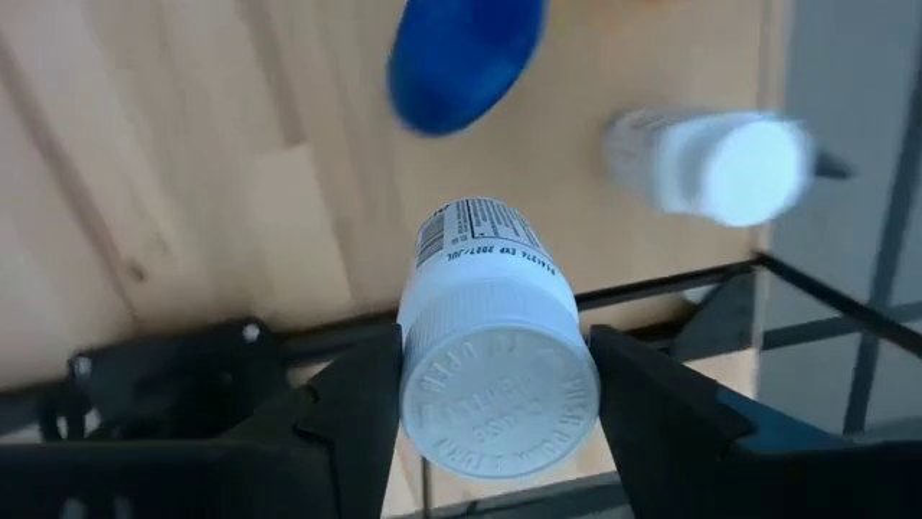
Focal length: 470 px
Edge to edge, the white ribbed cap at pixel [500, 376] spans 1.6 inches.
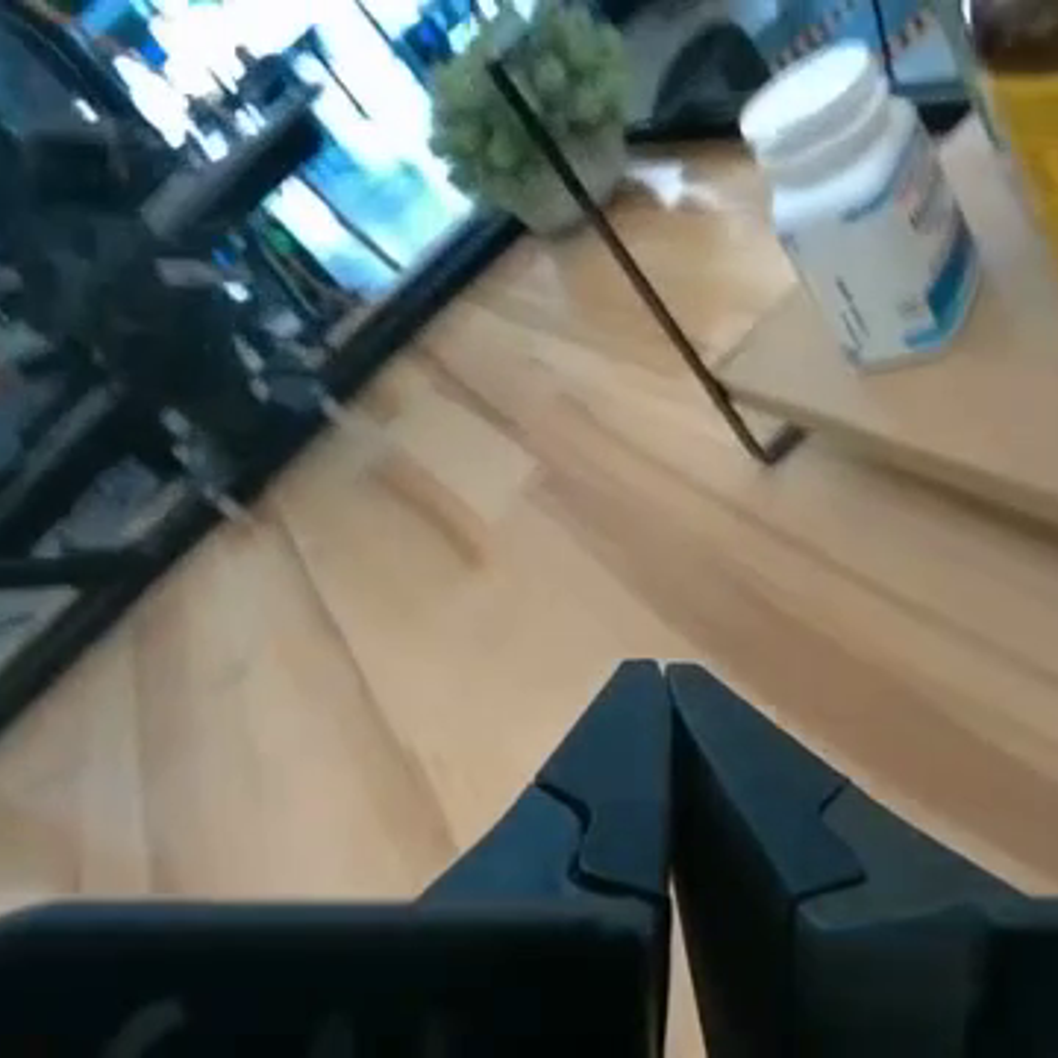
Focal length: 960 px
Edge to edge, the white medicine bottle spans 2.0 inches.
